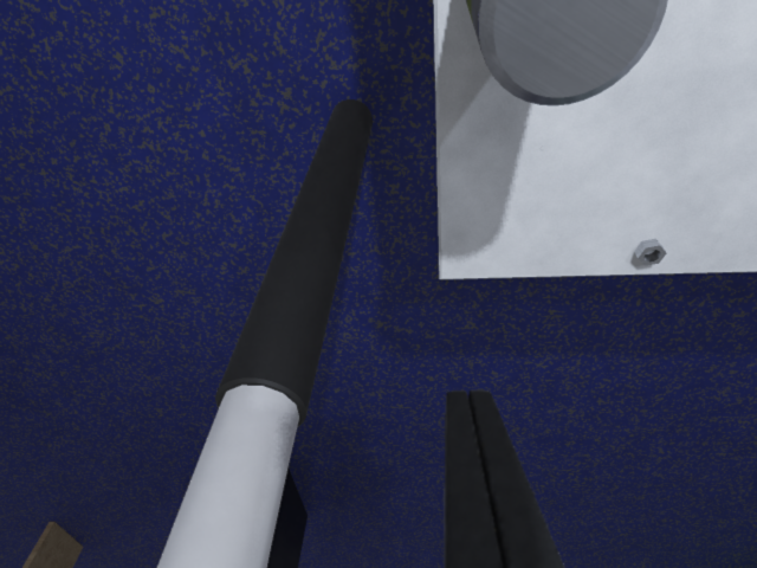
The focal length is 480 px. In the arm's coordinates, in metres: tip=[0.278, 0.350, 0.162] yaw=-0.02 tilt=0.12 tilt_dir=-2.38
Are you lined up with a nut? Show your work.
Nut: at (653, 256)
Spot straight below the gripper: (442, 72)
Offset right in the picture ≈ 0.155 m
Offset up in the picture ≈ -0.124 m
Picture right, in the arm's axes = (cos(yaw), sin(yaw)) = (cos(-0.02), sin(-0.02)) = (1.000, -0.020)
Picture up, in the arm's axes = (-sin(yaw), cos(yaw)) = (0.020, 1.000)
Move = offset right · picture right + offset up · picture up = 0.155 · (1.000, -0.020) + (-0.124) · (0.020, 1.000) = (0.153, -0.127) m
Target = tip + move = (0.278, 0.350) + (0.153, -0.127) = (0.431, 0.223) m
Length of the move = √(0.153² + (-0.127)²) = 0.199 m
Lined up (within 0.02 m)? 0.199 ≥ 0.02, so no
